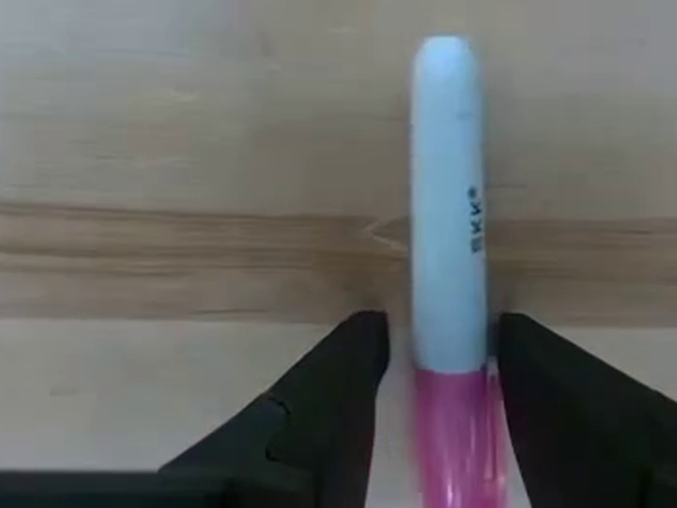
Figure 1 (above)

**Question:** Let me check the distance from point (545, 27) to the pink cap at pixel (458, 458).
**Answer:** 7.1 centimetres

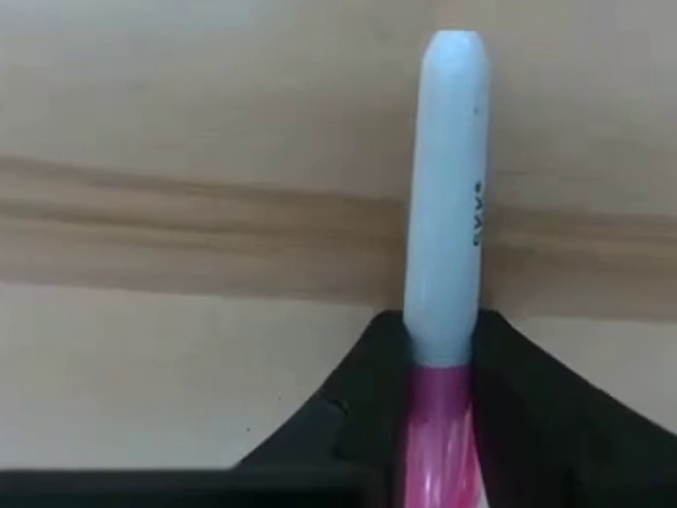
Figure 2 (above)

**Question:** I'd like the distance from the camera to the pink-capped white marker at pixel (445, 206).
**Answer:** 9.3 centimetres

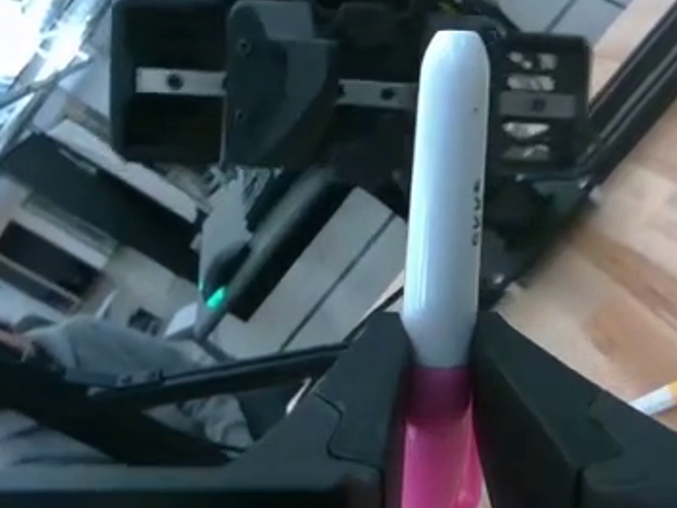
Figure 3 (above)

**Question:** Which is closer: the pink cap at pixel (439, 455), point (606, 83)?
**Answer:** the pink cap at pixel (439, 455)

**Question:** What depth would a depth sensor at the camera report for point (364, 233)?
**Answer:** 322.0 centimetres

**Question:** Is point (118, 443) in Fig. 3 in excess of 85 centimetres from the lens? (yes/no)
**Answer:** no

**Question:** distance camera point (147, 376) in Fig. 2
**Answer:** 11.7 centimetres

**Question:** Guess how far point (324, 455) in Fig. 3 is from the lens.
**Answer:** 6.2 centimetres

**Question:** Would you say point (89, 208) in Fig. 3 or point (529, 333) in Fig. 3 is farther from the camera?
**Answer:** point (89, 208) in Fig. 3

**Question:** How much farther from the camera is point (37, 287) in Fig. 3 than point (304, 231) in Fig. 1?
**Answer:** 425.2 centimetres

